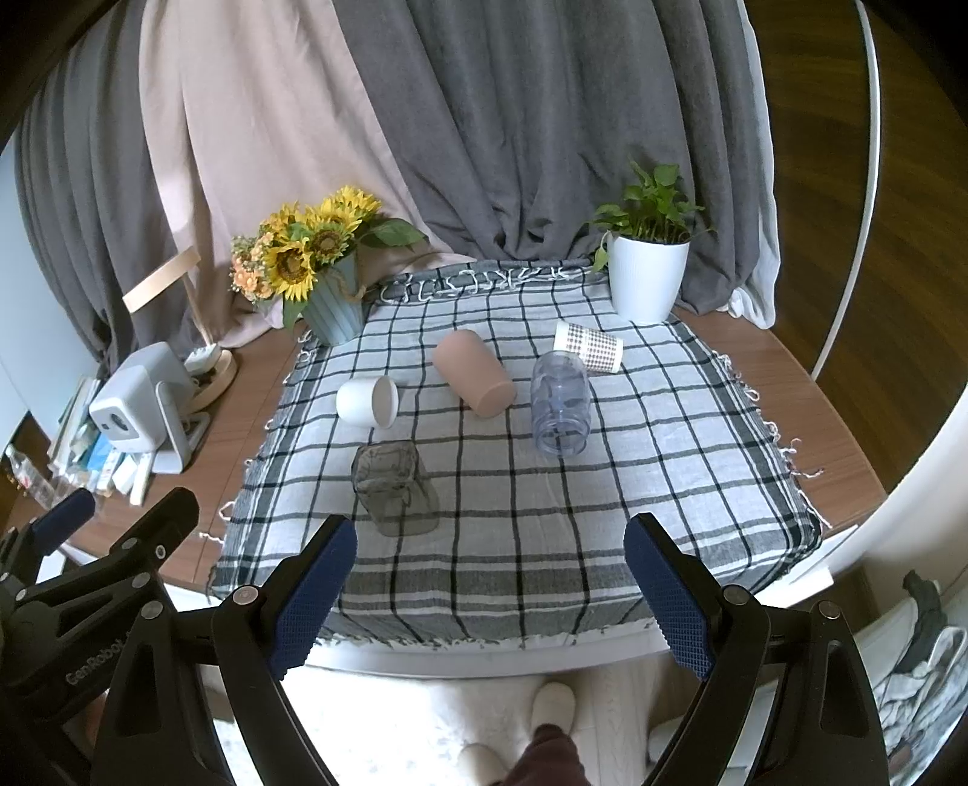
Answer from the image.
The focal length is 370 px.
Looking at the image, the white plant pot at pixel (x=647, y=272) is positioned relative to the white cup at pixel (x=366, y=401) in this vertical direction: up.
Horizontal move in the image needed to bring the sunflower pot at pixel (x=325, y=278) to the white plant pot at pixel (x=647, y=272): right.
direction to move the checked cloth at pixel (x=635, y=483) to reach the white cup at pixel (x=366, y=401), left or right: left
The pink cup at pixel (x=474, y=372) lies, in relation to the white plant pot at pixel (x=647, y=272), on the left side of it in the image.
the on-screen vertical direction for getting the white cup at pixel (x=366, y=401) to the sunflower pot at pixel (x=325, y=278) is up
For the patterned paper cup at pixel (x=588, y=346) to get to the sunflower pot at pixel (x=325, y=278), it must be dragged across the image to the left.
